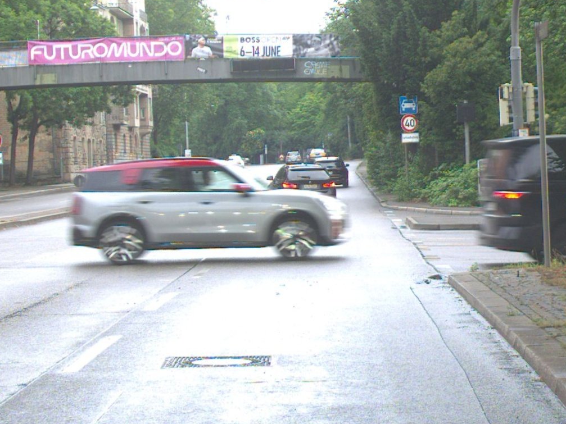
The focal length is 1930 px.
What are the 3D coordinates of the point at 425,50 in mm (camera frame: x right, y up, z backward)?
(4622, 5224, -62484)

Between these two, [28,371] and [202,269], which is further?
[202,269]

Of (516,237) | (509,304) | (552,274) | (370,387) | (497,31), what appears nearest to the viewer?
(370,387)

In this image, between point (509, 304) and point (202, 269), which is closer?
point (509, 304)

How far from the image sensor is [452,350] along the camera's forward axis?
15.2 metres

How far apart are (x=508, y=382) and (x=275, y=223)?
56.2ft

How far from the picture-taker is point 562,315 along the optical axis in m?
17.1

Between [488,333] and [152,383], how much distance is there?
4.37m

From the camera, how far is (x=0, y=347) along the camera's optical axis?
1620 cm

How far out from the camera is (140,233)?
30060mm

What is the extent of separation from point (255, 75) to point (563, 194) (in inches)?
2028

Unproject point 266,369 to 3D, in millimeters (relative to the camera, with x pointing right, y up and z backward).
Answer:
(-122, -1147, -14124)

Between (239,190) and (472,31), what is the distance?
32.6 meters

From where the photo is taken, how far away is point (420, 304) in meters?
20.3

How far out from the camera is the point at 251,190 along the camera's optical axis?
30302mm

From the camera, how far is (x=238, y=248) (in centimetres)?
3012

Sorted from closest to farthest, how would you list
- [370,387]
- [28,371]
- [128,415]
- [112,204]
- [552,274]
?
[128,415]
[370,387]
[28,371]
[552,274]
[112,204]

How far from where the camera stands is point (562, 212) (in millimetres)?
23862

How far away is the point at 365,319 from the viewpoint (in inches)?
738

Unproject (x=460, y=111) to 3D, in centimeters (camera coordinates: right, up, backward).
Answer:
(571, 321, -6174)

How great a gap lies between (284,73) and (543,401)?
63031 millimetres

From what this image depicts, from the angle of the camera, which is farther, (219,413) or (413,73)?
(413,73)

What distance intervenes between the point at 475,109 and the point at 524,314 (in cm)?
4570
